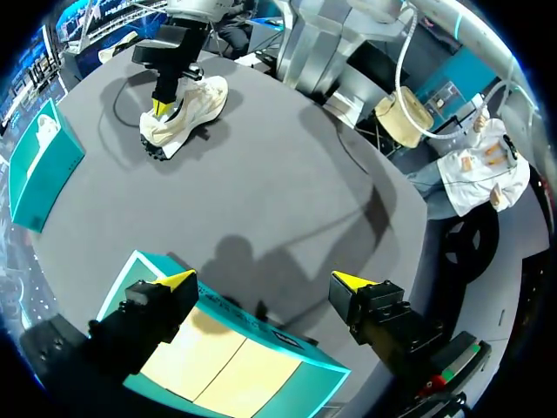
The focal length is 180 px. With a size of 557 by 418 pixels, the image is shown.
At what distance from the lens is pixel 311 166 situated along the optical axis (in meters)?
0.448

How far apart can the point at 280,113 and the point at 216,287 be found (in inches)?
18.53

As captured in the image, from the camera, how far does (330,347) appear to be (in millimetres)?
326

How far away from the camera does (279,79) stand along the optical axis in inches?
32.25

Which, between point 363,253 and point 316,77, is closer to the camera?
point 363,253

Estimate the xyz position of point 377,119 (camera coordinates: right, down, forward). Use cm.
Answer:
(99.3, -84.8, 140.3)

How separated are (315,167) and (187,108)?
0.335m

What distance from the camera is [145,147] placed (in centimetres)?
32.1

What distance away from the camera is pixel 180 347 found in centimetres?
25.2

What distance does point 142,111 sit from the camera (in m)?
0.379

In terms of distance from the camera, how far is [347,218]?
0.432 metres

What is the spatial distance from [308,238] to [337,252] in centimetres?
8.0

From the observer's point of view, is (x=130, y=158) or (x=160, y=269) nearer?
(x=160, y=269)

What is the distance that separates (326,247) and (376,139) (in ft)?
5.215

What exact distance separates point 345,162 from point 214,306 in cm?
46.9

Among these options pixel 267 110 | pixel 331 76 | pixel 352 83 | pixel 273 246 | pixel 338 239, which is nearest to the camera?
pixel 273 246

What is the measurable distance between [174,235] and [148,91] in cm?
49.1

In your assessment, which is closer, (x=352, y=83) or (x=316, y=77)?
(x=316, y=77)

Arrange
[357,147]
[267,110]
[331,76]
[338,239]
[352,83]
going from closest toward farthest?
[338,239] < [267,110] < [357,147] < [331,76] < [352,83]

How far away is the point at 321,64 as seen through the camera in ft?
2.091

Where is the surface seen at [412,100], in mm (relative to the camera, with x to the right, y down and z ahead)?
(1385, -1070, 1183)

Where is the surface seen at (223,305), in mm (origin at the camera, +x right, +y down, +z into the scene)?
(-76, 147, 246)

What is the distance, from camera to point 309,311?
344mm
